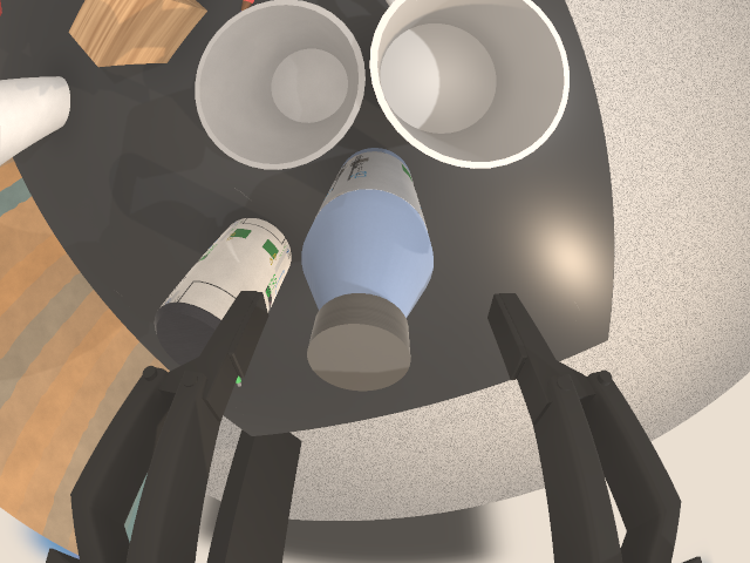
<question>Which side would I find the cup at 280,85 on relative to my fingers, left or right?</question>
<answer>Left.</answer>
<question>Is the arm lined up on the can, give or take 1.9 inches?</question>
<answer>No.</answer>
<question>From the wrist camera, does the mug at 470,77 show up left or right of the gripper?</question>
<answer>Right.</answer>
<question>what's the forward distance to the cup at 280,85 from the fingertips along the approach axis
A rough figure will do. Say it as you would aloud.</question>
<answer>Six inches.</answer>
